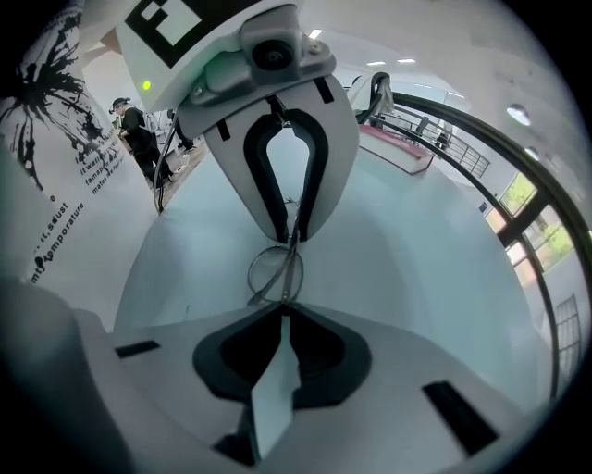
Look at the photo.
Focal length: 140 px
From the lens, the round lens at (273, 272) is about fourteen centimetres away.
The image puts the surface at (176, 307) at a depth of eleven centimetres.
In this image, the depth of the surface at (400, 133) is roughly sixty-six centimetres.
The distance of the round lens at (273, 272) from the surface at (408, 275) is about fifteen centimetres.
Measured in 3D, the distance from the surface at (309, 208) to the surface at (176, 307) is seventeen centimetres.
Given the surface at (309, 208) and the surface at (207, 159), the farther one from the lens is the surface at (207, 159).
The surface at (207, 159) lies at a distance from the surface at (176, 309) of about thirty-seven centimetres.
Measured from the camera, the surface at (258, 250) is fifteen centimetres away.
